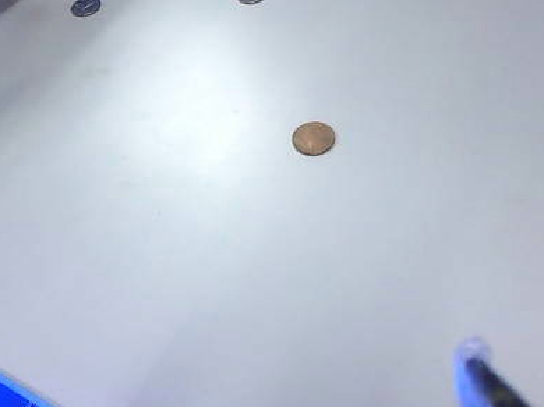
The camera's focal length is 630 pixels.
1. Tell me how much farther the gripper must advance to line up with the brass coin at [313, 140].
7.3 inches
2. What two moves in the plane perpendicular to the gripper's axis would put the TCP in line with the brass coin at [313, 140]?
1.0 inches to the right; 3.2 inches down
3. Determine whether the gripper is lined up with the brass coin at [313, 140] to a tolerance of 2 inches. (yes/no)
No
